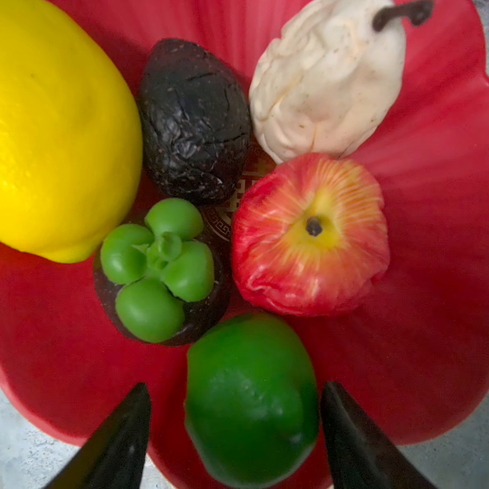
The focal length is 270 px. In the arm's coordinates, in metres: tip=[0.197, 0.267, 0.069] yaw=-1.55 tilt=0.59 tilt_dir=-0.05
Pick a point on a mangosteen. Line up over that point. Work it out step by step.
Mangosteen: pixel (160, 276)
Where the gripper would land: (233, 398)
Error right in the image ≈ -0.027 m
Error up in the image ≈ 0.040 m
Image right, in the arm's axes = (cos(yaw), sin(yaw)) = (cos(-1.55), sin(-1.55)) = (0.021, -1.000)
Image up, in the arm's axes = (-sin(yaw), cos(yaw)) = (1.000, 0.021)
Move = error right · image right + error up · image up = -0.027 · (0.021, -1.000) + 0.040 · (1.000, 0.021) = (0.039, 0.028) m
Goal = tip + move = (0.197, 0.267) + (0.039, 0.028) = (0.236, 0.295) m
Distance to move = √(0.039² + 0.028²) = 0.048 m
Lined up already (within 0.02 m)? 0.048 ≥ 0.02, so no
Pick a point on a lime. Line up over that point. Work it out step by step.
Lime: pixel (250, 402)
Where the gripper would land: (233, 398)
Error right in the image ≈ 0.004 m
Error up in the image ≈ 0.004 m
Image right, in the arm's axes = (cos(yaw), sin(yaw)) = (cos(-1.55), sin(-1.55)) = (0.021, -1.000)
Image up, in the arm's axes = (-sin(yaw), cos(yaw)) = (1.000, 0.021)
Move = error right · image right + error up · image up = 0.004 · (0.021, -1.000) + 0.004 · (1.000, 0.021) = (0.004, -0.004) m
Goal = tip + move = (0.197, 0.267) + (0.004, -0.004) = (0.201, 0.263) m
Distance to move = √(0.004² + (-0.004)²) = 0.006 m
Lined up already (within 0.02 m)? 0.006 < 0.02, so yes
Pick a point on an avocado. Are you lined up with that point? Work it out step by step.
Avocado: pixel (192, 123)
Where the gripper would land: (233, 398)
Error right in the image ≈ -0.017 m
Error up in the image ≈ 0.096 m
Image right, in the arm's axes = (cos(yaw), sin(yaw)) = (cos(-1.55), sin(-1.55)) = (0.021, -1.000)
Image up, in the arm's axes = (-sin(yaw), cos(yaw)) = (1.000, 0.021)
Move = error right · image right + error up · image up = -0.017 · (0.021, -1.000) + 0.096 · (1.000, 0.021) = (0.096, 0.019) m
Goal = tip + move = (0.197, 0.267) + (0.096, 0.019) = (0.293, 0.286) m
Distance to move = √(0.096² + 0.019²) = 0.098 m
Lined up (within 0.02 m)? 0.098 ≥ 0.02, so no
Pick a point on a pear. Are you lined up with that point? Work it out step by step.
Pear: pixel (323, 80)
Where the gripper would land: (233, 398)
Error right in the image ≈ 0.030 m
Error up in the image ≈ 0.103 m
Image right, in the arm's axes = (cos(yaw), sin(yaw)) = (cos(-1.55), sin(-1.55)) = (0.021, -1.000)
Image up, in the arm's axes = (-sin(yaw), cos(yaw)) = (1.000, 0.021)
Move = error right · image right + error up · image up = 0.030 · (0.021, -1.000) + 0.103 · (1.000, 0.021) = (0.104, -0.028) m
Goal = tip + move = (0.197, 0.267) + (0.104, -0.028) = (0.301, 0.239) m
Distance to move = √(0.104² + (-0.028)²) = 0.108 m
Lined up (within 0.02 m)? 0.108 ≥ 0.02, so no
